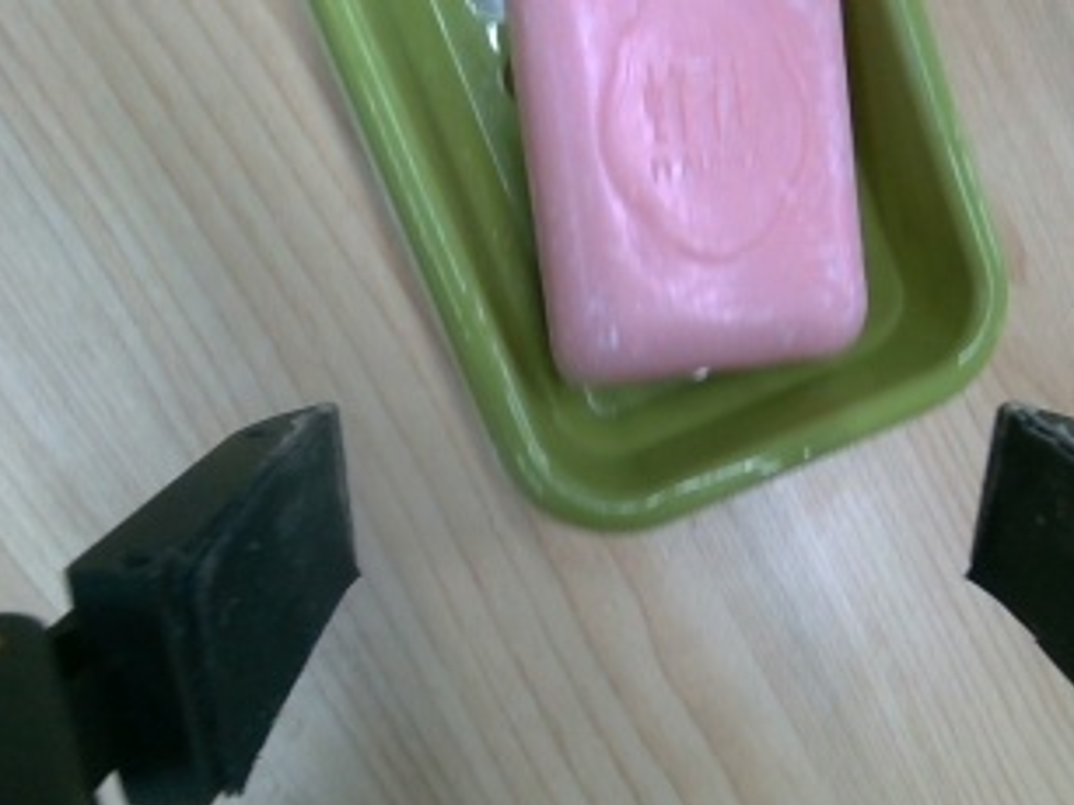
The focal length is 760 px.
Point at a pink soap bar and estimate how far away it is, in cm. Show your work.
Position in the image: (680, 92)
Edges: (533, 194), (850, 164)
Size in pixels = √((850 − 533)² + (194 − 164)²) = 318 px
True size ≈ 4.9 cm
Distance from the camera = focal length × true size / size in pixels = 760 × 4.9 / 318 = 11.7 cm
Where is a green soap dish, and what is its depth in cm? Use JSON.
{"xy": [624, 456], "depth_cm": 13.7}
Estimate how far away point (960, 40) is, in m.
0.165
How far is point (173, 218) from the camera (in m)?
0.146
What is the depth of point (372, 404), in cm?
15.2
